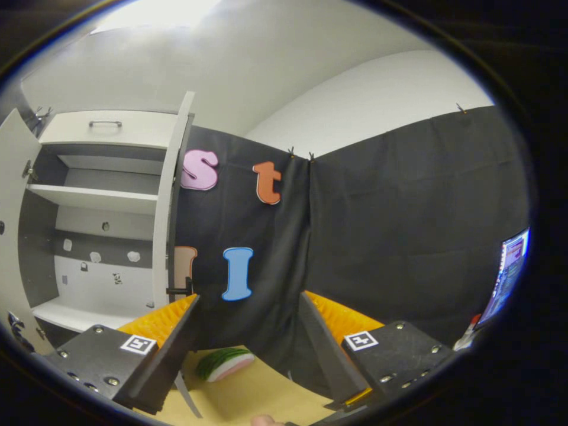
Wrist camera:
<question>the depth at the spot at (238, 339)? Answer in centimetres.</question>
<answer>86.3 cm</answer>
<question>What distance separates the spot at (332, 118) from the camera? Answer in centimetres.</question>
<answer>126.8 cm</answer>
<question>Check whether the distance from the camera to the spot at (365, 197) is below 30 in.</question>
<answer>No</answer>
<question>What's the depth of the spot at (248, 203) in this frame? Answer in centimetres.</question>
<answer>97.5 cm</answer>
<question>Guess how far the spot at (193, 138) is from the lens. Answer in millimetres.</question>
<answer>835 mm</answer>
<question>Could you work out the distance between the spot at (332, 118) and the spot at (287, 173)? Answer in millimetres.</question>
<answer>660 mm</answer>
